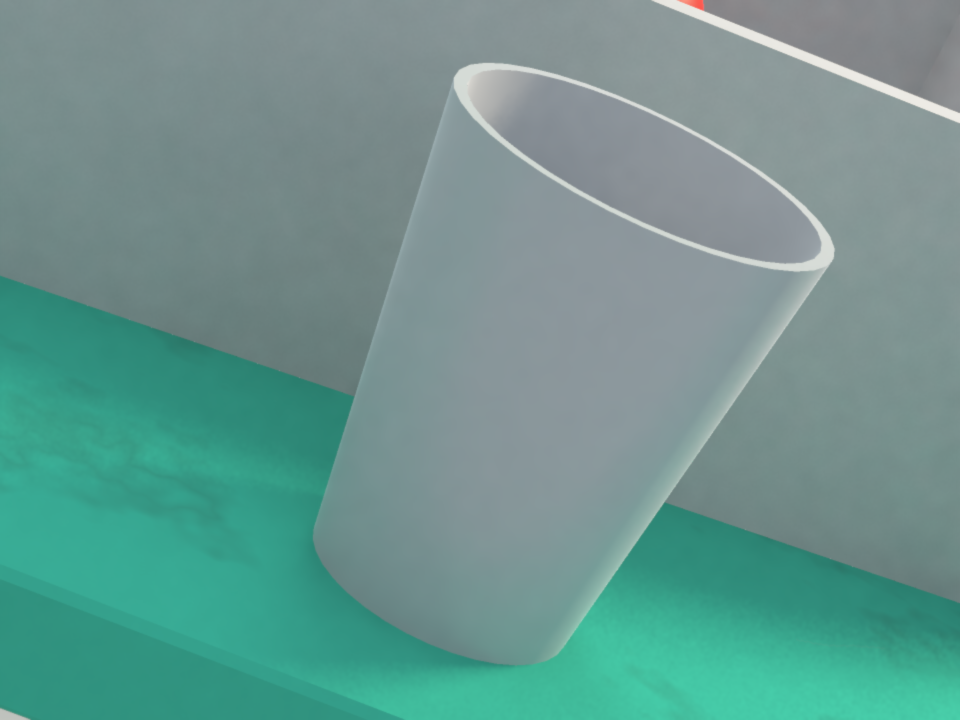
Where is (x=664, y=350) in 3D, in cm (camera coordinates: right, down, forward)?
(3.7, -0.2, 56.1)

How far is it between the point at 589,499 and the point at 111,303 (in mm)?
154

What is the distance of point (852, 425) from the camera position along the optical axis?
0.719m

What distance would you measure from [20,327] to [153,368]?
0.033 m

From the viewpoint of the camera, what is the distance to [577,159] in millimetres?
626

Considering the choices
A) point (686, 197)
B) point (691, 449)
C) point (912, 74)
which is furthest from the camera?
point (912, 74)

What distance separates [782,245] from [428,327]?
0.084 m

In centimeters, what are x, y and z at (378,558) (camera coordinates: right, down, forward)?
(-2.1, 4.2, 59.2)

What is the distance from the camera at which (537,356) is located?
1.843 feet

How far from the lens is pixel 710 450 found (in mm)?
717

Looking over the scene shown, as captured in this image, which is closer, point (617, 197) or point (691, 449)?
point (691, 449)

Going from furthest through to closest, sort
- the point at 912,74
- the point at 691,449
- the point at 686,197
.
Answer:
the point at 912,74 > the point at 686,197 > the point at 691,449

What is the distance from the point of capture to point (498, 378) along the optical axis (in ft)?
1.859

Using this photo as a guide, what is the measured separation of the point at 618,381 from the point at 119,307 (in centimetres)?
16.3

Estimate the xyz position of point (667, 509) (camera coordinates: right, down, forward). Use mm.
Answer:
(48, 38, 718)

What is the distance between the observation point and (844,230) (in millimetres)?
695

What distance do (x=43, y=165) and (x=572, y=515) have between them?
6.48 inches

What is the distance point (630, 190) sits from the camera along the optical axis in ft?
2.063

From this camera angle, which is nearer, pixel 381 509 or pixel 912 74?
pixel 381 509

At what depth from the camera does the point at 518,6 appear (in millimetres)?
659

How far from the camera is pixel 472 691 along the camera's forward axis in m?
0.584

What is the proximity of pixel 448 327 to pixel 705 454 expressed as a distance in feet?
0.534

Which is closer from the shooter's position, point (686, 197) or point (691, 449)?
point (691, 449)
